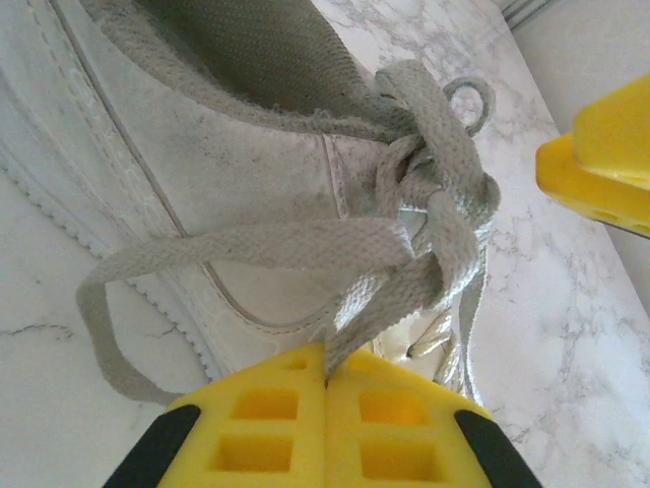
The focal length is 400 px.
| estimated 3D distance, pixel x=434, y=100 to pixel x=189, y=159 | 4.9 cm |
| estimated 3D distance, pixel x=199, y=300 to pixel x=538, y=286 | 34.9 cm |
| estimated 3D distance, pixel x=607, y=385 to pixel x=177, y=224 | 45.3 cm |
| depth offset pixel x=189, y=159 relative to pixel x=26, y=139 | -2.9 cm |
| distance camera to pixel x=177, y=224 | 8.8 cm |
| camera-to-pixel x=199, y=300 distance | 9.7 cm |
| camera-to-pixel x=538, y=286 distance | 36.1 cm |
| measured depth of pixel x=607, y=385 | 38.5 cm |
